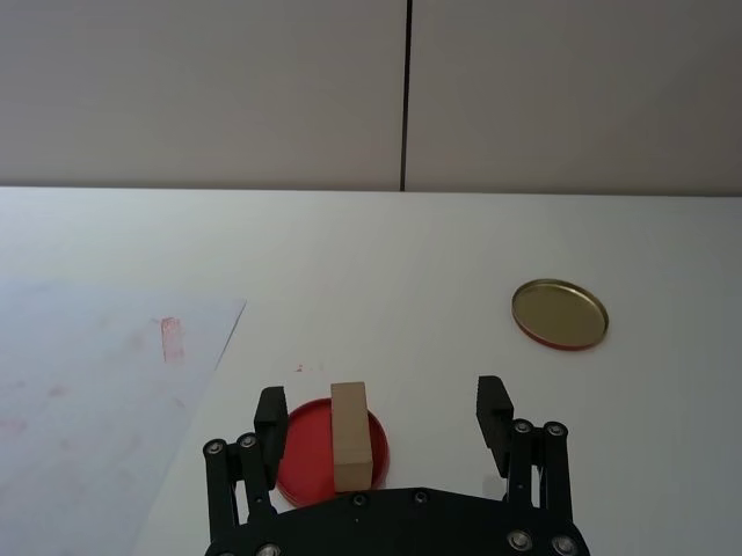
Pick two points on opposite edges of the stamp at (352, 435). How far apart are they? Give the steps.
Physical span ~ 1.8 cm
Edge pixels: (333, 437), (370, 435)
Span in the image = sqrt((370 - 333)**2 + (437 - 435)**2) = 37 px
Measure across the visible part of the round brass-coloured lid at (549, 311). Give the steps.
Physical span ~ 6.8 cm
Edge pixels: (512, 297), (606, 332)
Span in the image = sqrt((606 - 512)**2 + (332 - 297)**2) = 100 px
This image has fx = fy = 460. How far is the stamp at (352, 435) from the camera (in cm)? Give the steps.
Distance from the camera = focal length * physical span / span in the image = 460 * 1.8 / 37 = 22.4 cm
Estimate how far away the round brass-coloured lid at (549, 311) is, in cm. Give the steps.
Distance from the camera = focal length * physical span / span in the image = 460 * 6.8 / 100 = 31.3 cm
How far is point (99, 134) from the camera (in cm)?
43.3
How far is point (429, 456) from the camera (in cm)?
25.4
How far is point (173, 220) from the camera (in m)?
0.421
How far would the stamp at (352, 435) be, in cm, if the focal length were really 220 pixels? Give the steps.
Distance from the camera = focal length * physical span / span in the image = 220 * 1.8 / 37 = 10.7 cm
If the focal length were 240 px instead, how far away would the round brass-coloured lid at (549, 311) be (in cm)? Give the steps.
Distance from the camera = focal length * physical span / span in the image = 240 * 6.8 / 100 = 16.3 cm
